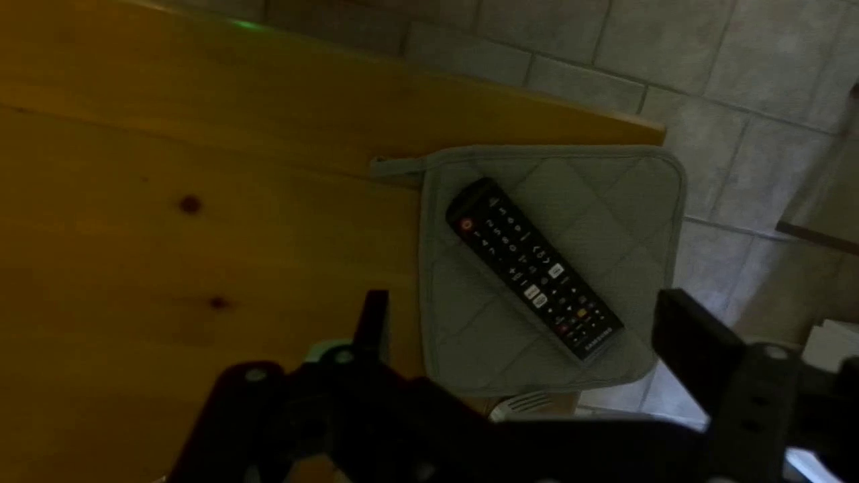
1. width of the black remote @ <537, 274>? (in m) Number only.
0.046
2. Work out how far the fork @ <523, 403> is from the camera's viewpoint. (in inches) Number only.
17.1
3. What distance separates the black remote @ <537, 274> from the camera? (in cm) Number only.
37.1
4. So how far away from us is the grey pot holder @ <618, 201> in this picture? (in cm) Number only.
39.2
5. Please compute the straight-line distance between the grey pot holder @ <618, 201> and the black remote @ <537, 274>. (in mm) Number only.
92
